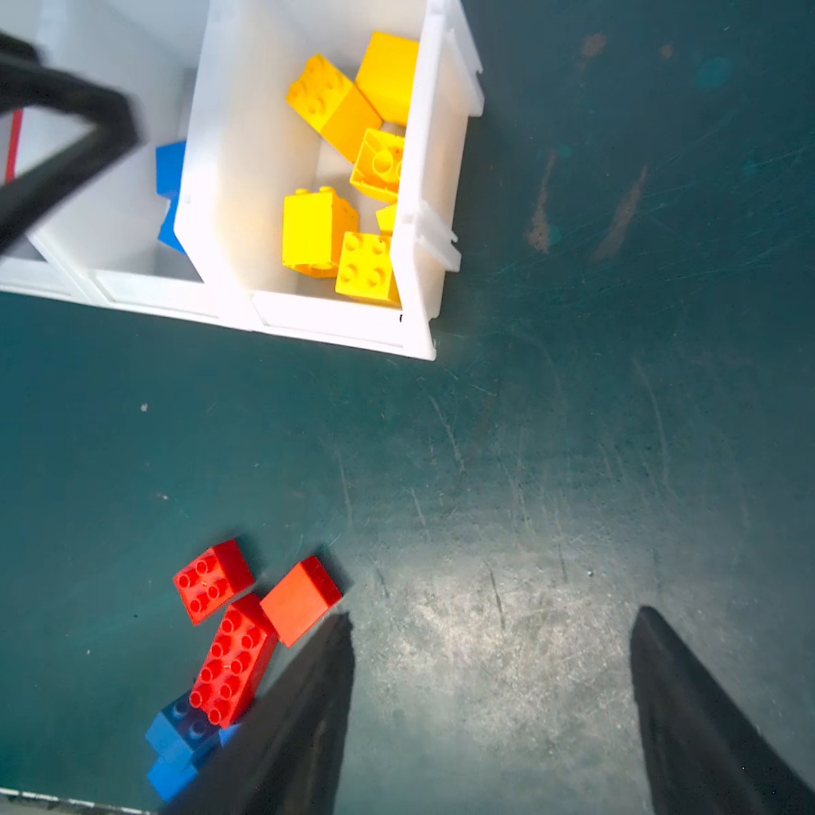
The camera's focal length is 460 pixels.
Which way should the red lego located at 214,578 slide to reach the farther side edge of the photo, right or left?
right
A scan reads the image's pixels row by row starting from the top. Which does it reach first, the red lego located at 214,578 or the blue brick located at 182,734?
the red lego
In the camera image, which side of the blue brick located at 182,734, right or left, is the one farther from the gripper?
left
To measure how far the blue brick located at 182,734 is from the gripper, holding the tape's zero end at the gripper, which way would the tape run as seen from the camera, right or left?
left
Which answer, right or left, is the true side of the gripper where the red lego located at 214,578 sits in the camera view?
left
